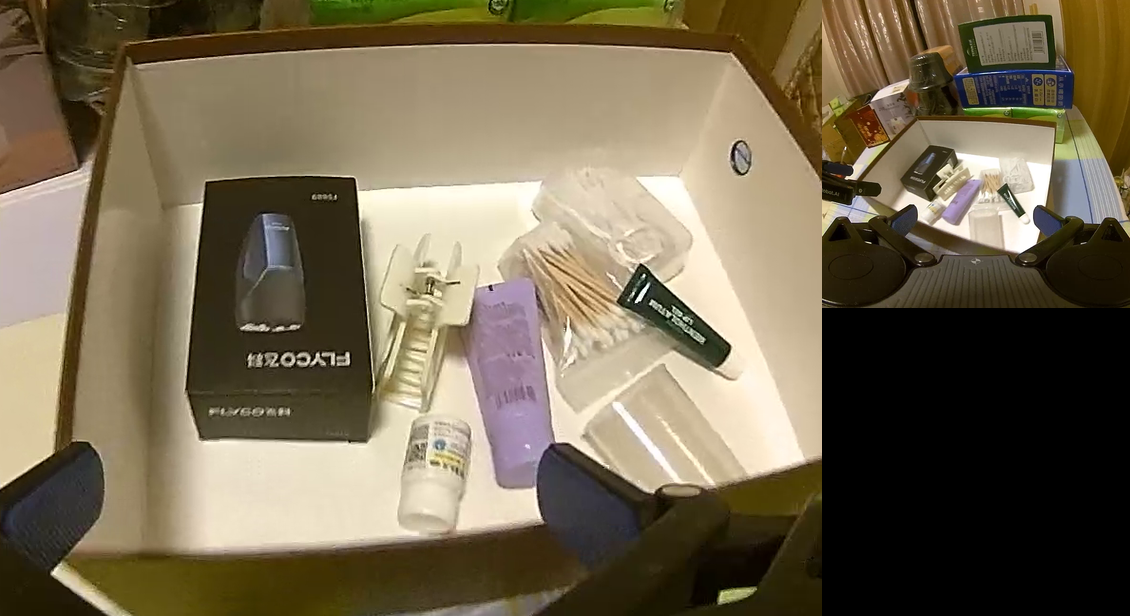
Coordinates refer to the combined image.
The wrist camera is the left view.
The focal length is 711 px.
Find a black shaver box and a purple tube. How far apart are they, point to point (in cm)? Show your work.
Black shaver box: at (278, 310), depth ~ 31.5 cm
Purple tube: at (511, 382), depth ~ 31.8 cm
Offset across the image ~ 11.2 cm
Depth offset = 31.8 - 31.5 = 0.3 cm
Total distance = sqrt(offset across the image**2 + depth offset**2) = sqrt(11.2**2 + 0.3**2) = 11.2 cm
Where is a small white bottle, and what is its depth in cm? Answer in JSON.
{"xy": [434, 468], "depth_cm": 29.1}
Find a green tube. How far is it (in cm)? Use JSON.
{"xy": [677, 321], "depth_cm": 33.8}
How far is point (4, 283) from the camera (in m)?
0.383
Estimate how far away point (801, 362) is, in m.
0.312
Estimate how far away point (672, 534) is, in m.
0.077
